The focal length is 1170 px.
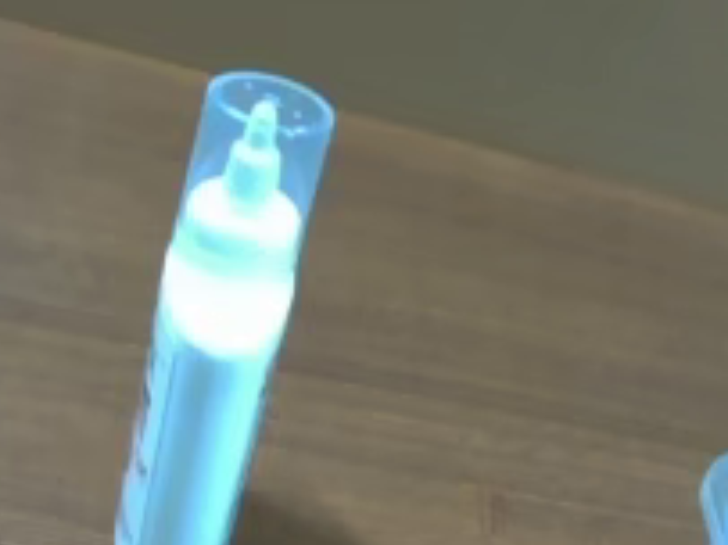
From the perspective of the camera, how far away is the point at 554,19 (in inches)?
23.24

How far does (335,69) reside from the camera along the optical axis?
2.007 feet

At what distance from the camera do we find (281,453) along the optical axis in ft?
1.242

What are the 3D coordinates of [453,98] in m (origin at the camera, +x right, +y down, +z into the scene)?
(0.049, -0.092, 0.617)

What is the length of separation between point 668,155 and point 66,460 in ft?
1.288

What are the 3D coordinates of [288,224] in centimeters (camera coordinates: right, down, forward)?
(-1.7, -1.1, 27.4)

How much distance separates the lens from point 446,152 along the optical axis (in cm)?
60.7

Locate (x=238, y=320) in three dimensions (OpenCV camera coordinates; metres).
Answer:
(-0.028, 0.011, 0.267)

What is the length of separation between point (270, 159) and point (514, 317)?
24.6 cm

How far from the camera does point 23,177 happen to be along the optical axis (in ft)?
1.573

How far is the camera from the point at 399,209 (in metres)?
0.543

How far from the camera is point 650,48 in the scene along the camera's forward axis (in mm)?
595

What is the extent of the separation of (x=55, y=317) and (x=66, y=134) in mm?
137

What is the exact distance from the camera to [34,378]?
38.0 centimetres

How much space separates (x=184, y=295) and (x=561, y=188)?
0.374 m

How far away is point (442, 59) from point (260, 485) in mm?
308

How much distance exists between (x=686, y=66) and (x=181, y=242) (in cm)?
40.0

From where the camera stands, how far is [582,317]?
1.651 feet
